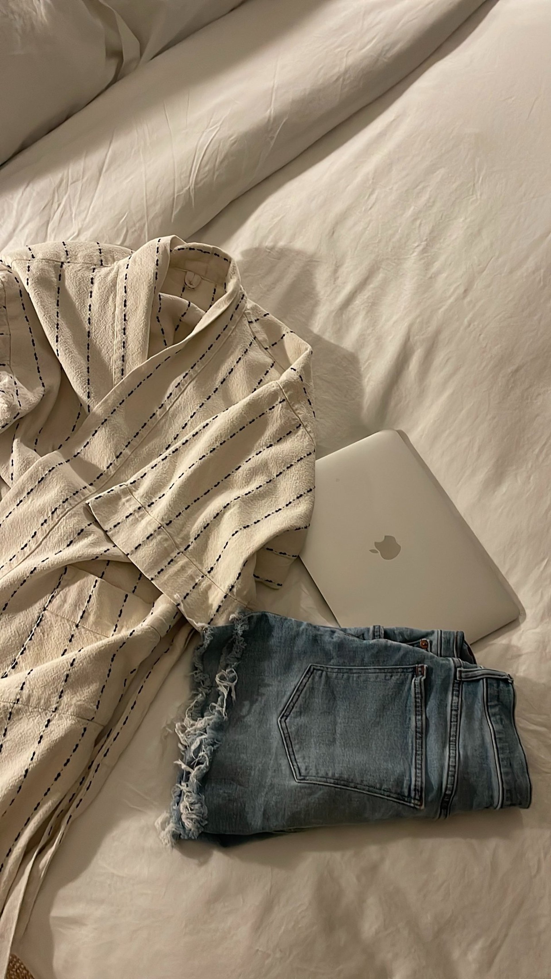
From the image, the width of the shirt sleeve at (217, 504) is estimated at 0.228 m.
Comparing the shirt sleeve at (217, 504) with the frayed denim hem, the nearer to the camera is the frayed denim hem.
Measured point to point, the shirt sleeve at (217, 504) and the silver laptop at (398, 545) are 0.257 m apart.
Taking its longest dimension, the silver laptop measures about 0.333 m.
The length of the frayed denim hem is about 0.283 m.
